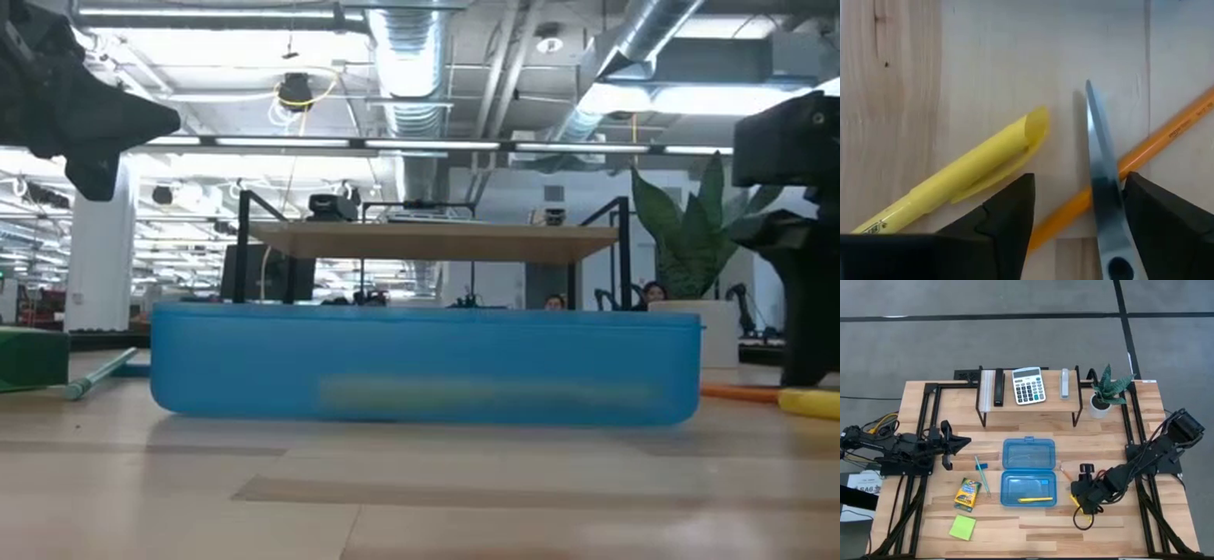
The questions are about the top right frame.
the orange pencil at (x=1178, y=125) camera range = 11.7cm.
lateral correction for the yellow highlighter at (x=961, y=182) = Left 4.8cm.
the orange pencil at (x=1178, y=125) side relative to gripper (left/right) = Right.
